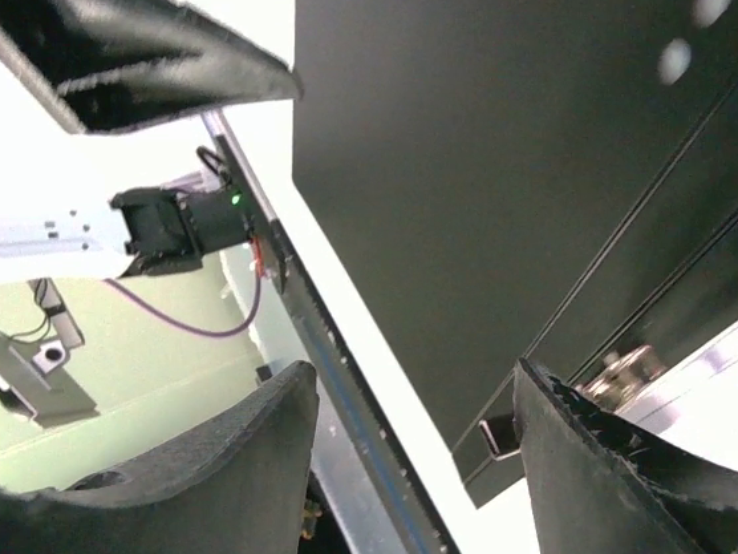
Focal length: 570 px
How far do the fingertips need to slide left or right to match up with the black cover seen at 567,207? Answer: right 1.8 inches
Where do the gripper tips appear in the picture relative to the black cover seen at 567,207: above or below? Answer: below
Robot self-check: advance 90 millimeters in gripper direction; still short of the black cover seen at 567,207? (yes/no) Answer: no
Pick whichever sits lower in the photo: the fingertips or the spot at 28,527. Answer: the spot at 28,527
